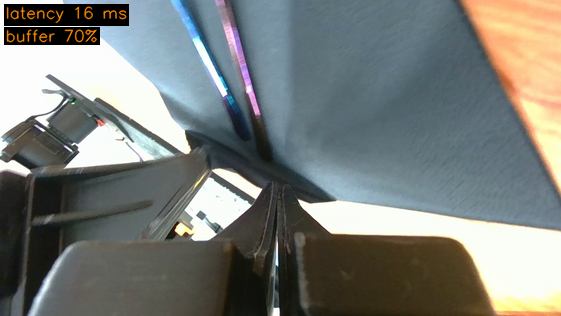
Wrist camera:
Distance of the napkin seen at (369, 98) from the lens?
0.090 m.
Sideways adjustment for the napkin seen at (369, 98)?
Right by 0.030 m.
